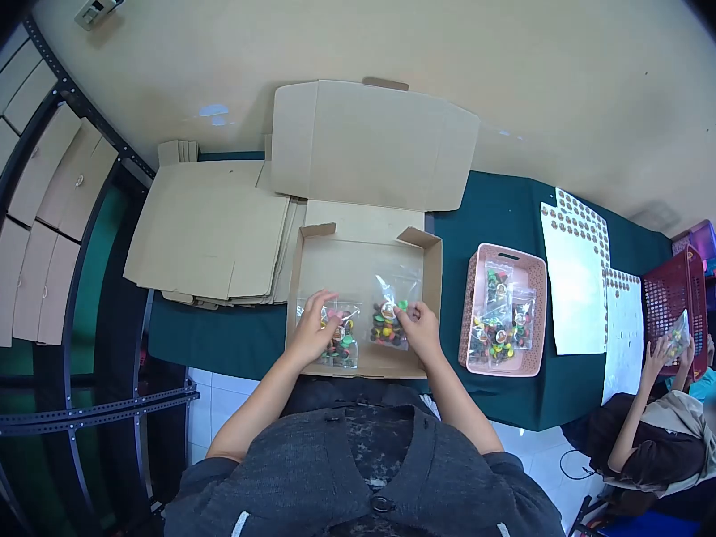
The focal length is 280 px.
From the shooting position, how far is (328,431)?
0.266m

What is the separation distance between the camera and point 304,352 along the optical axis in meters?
0.414

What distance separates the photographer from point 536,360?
57.9 cm

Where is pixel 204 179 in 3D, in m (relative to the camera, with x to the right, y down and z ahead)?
(-0.431, -0.253, 0.657)

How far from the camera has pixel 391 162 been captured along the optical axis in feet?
2.011

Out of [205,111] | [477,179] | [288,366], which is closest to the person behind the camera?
[288,366]

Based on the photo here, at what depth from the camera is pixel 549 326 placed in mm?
601

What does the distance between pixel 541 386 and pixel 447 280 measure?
41.3 centimetres

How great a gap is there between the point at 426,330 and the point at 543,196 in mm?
676

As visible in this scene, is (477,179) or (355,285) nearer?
(355,285)

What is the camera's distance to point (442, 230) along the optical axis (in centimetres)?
73.1

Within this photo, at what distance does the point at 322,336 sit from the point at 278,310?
0.242 metres

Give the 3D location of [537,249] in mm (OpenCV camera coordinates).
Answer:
(538, -60, 697)

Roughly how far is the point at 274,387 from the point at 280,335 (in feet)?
0.802

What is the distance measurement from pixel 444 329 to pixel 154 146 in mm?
1051

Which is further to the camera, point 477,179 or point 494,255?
point 477,179

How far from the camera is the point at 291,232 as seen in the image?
2.179ft

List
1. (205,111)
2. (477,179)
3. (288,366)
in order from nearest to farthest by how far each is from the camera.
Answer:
1. (288,366)
2. (205,111)
3. (477,179)

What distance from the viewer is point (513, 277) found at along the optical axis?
2.246 ft

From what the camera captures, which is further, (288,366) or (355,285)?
(355,285)

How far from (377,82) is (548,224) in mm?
661

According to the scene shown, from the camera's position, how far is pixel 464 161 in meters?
0.616

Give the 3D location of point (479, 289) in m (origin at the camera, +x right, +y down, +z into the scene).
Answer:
(0.318, 0.055, 0.672)
